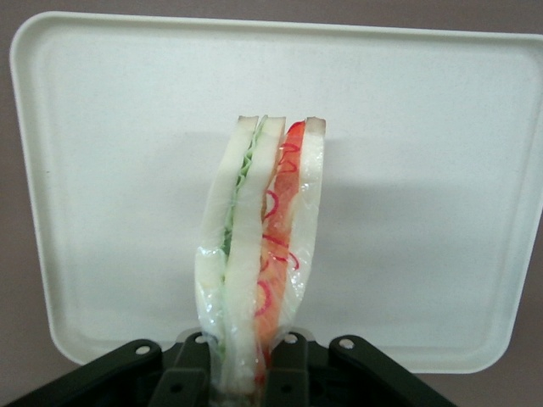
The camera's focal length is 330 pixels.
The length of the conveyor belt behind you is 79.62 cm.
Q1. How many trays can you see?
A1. Just one tray.

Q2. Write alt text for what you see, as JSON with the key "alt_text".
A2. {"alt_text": "A wrapped sandwich at a black gripper, above a white tray on a brownish-grey surface"}

Q3. At what distance from the camera does the sandwich near (258, 254) appear? Give it in cm.
A3. 11.3 centimetres.

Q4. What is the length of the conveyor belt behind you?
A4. The conveyor belt behind me is 79.62 cm long.

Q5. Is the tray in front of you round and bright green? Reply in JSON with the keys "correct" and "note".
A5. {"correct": false, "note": "The tray is white and rectangular with rounded corners."}

